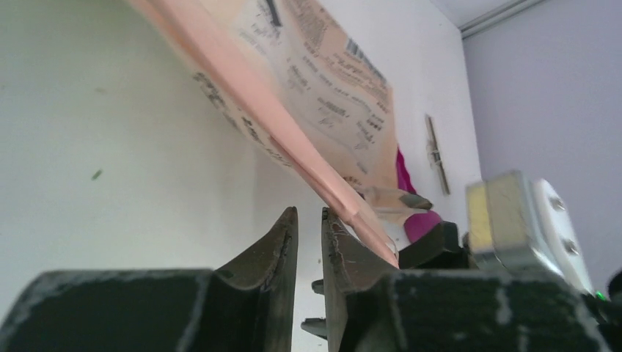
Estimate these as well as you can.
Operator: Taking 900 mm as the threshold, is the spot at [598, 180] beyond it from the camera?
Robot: No
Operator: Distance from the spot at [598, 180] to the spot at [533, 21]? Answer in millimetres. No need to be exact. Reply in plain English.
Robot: Straight-line distance, the spot at [533, 21] to the spot at [598, 180]: 385 mm.
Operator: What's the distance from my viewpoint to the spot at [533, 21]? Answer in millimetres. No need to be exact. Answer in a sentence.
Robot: The spot at [533, 21] has a depth from the camera of 720 mm.
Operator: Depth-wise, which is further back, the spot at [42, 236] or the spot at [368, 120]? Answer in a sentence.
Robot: Of the spot at [42, 236] and the spot at [368, 120], the one sitting further away is the spot at [368, 120].
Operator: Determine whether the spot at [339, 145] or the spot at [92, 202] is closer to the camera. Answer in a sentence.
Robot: Between the spot at [339, 145] and the spot at [92, 202], the one more in the foreground is the spot at [92, 202].
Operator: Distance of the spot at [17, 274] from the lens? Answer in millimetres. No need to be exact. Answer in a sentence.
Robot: The image puts the spot at [17, 274] at a depth of 183 mm.
